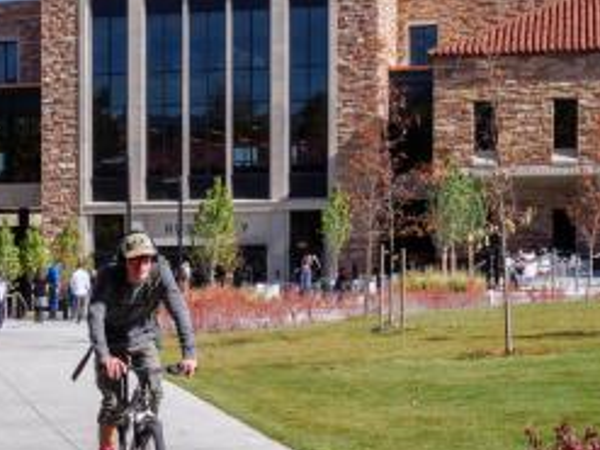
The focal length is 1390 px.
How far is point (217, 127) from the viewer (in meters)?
48.6

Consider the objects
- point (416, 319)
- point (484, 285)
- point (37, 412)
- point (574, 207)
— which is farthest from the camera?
point (574, 207)

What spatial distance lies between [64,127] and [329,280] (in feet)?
49.1

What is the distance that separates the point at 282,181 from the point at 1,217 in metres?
11.9

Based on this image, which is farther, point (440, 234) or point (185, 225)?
point (185, 225)

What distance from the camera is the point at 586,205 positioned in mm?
42679

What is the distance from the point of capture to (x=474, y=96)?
4473 cm

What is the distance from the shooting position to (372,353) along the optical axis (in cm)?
2022

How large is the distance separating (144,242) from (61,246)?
3714 centimetres

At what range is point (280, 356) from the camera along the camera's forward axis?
2083 cm

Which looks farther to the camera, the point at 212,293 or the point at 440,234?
the point at 440,234

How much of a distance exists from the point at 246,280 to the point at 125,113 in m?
7.90

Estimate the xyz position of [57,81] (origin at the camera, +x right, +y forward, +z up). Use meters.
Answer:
(-8.69, 49.50, 5.14)

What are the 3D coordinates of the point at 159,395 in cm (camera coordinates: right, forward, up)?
(-84, 823, -101)

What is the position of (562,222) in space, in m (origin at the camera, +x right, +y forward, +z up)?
(8.38, 45.57, 0.07)

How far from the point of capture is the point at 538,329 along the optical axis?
23.0m

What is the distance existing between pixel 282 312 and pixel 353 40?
19.9 metres

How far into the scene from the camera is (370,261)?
42654mm

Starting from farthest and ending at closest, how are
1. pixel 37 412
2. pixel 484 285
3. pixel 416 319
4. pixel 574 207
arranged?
pixel 574 207 > pixel 484 285 > pixel 416 319 > pixel 37 412

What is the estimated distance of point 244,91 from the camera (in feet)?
159

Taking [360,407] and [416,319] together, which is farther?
[416,319]

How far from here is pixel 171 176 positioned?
49.1 metres

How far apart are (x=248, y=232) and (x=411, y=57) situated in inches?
362
